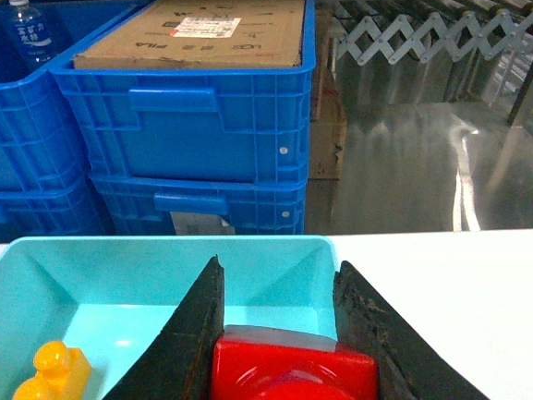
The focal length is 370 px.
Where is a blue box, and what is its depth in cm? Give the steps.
Position in the image: (209, 125)
Edge pixels: (85, 139), (310, 88)
Apparent size = √((310 - 85)² + (139 - 88)²) = 231 px
Actual size ≈ 30.3 cm
Distance from the camera = focal length × actual size / apparent size = 370 × 30.3 / 231 = 48.5 cm
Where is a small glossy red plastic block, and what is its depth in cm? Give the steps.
Position in the image: (267, 363)
Edge pixels: (213, 363), (375, 363)
Apparent size = 375 - 213 = 162 px
Actual size ≈ 3.3 cm
Distance from the camera = focal length × actual size / apparent size = 370 × 3.3 / 162 = 7.5 cm
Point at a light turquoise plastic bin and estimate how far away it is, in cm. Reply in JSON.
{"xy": [102, 294], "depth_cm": 41.2}
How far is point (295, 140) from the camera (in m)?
0.463
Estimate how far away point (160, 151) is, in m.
0.493
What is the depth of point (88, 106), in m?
0.463
